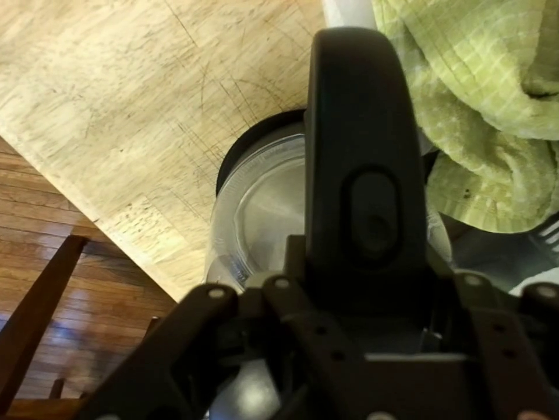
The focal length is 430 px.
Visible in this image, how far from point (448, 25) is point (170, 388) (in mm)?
249

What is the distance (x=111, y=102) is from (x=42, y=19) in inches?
2.63

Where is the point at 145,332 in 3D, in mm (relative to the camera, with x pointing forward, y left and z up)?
(1756, 550, -503)

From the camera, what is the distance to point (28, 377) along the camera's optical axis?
1.89m

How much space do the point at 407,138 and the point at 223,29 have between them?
19.9 centimetres

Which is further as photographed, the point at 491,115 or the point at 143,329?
the point at 143,329

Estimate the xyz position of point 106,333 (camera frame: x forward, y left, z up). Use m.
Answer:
(1.753, 0.712, -0.507)

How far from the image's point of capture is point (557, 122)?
0.24 meters

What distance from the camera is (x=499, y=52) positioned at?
236 mm

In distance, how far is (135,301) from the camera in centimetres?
166.6

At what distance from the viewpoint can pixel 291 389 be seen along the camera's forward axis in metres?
0.10

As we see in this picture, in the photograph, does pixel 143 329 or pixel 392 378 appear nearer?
pixel 392 378

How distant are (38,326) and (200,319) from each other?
127.8 centimetres

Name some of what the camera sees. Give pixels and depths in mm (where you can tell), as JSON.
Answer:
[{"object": "black ring", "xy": [253, 136]}, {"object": "green towel", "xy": [502, 116], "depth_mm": 244}]

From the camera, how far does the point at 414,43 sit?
0.856 feet

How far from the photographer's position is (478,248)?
32.1cm

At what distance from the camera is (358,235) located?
134 mm

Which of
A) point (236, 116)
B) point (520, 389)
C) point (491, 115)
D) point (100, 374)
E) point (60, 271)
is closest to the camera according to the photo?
point (520, 389)
